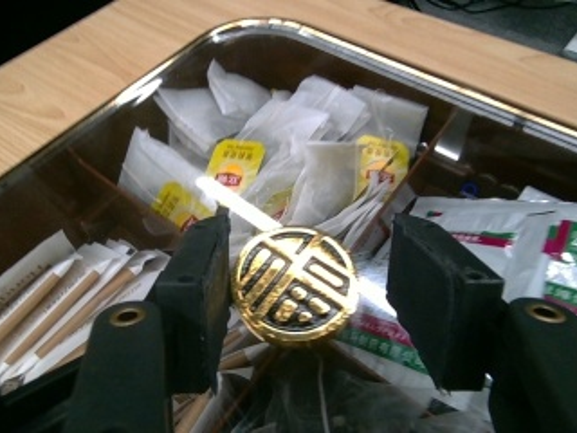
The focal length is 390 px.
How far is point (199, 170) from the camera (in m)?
0.174
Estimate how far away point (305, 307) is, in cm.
9.0
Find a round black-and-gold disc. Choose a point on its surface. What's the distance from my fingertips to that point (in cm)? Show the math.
Where the fingertips would meet: pixel (308, 239), depth ≈ 11.2 cm
Round black-and-gold disc: pixel (294, 276), depth ≈ 8.8 cm
Forward = object depth - fingertip depth = 8.8 - 11.2 = -2.4 cm
Right of the fingertips ≈ -0.5 cm
Down from the fingertips ≈ 0.7 cm
Straight-line distance = √(forward² + right² + down²) = √((-2.4)² + (-0.5)² + 0.7²) = 2.5 cm
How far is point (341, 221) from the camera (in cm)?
15.0
